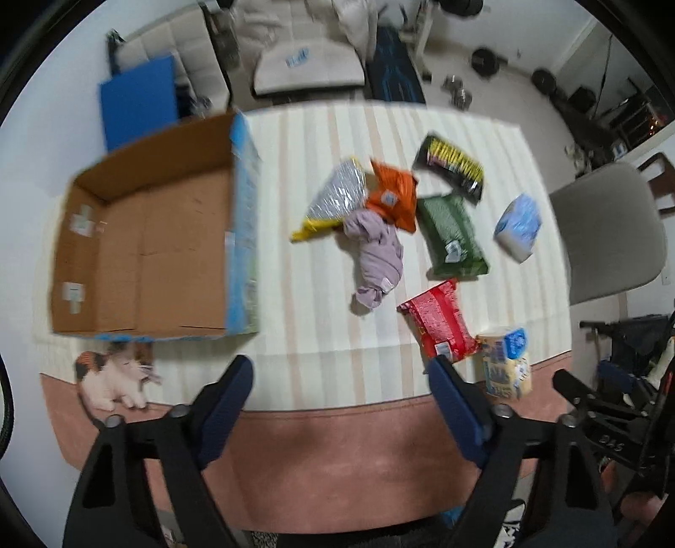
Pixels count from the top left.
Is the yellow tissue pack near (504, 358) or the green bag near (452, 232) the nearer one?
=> yellow tissue pack
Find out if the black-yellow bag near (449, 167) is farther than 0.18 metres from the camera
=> Yes
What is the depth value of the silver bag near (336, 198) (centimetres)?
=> 31.9
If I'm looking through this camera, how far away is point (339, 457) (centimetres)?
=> 29.4
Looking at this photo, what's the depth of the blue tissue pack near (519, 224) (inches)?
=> 12.4
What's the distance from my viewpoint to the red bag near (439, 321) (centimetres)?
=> 29.5
